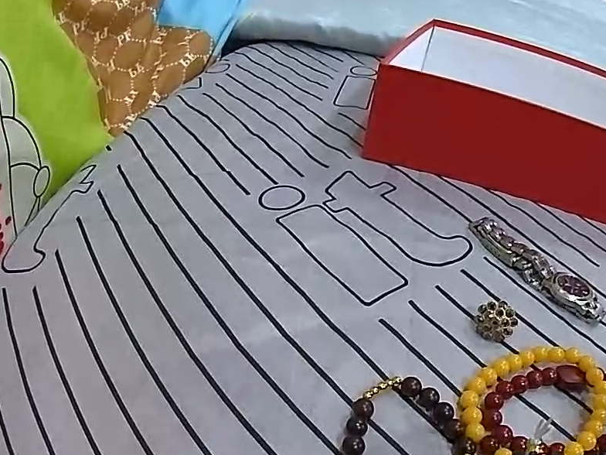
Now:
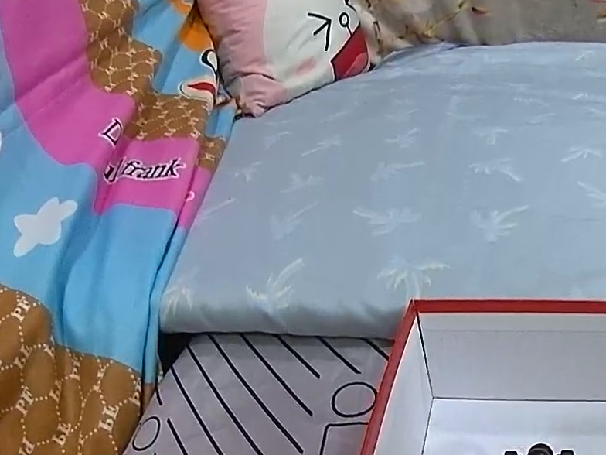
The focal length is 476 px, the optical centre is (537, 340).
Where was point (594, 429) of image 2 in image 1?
hidden
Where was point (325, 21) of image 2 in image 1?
out of view
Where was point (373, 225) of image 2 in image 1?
[384, 10]
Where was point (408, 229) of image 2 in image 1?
[406, 16]
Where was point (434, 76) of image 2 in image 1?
out of view
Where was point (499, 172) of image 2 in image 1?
[459, 12]
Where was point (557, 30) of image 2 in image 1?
out of view
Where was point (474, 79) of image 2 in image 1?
out of view
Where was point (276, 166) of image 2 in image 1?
out of view
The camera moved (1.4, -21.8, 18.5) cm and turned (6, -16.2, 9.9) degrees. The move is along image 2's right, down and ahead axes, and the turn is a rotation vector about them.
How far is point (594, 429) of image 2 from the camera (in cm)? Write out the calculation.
Match in image 1: hidden, so can't triangulate
Depth by eye ≈ 23.5 cm
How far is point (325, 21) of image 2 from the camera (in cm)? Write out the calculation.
Match in image 1: out of view, so can't triangulate
Depth by eye ≈ 61.0 cm
